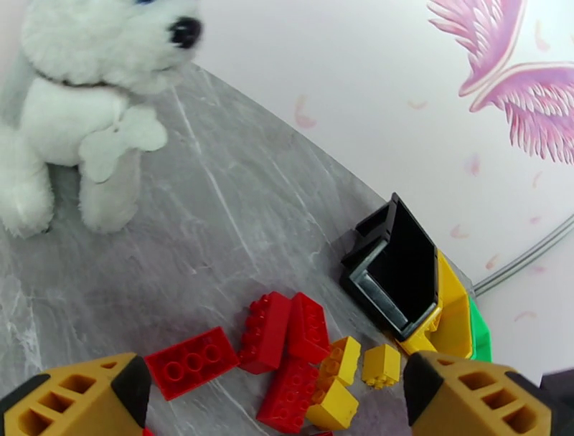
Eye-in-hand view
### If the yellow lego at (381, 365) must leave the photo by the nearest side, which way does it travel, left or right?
right

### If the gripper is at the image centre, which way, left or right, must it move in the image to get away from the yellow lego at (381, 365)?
left

